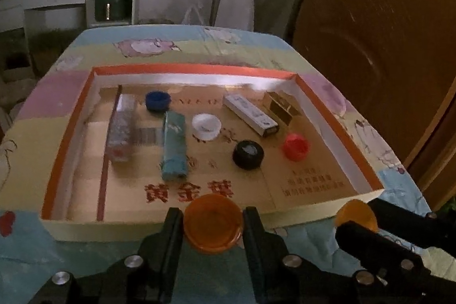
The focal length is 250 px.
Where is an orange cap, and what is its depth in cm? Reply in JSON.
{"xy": [213, 223], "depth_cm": 11.4}
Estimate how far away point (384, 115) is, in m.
0.573
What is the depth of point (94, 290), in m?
0.065
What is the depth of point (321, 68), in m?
0.884
